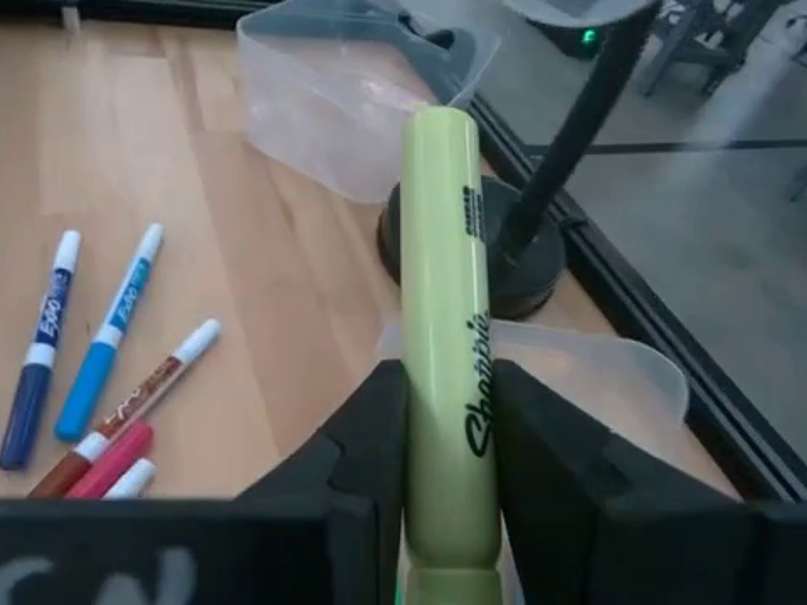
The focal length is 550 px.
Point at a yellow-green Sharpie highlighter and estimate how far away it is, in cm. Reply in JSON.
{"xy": [441, 320], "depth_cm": 10.2}
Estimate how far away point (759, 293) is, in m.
1.939
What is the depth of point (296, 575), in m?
0.036
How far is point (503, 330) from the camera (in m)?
0.246
